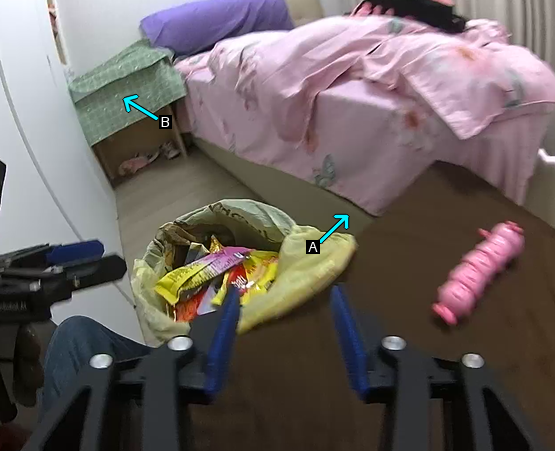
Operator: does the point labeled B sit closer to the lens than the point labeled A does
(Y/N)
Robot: N
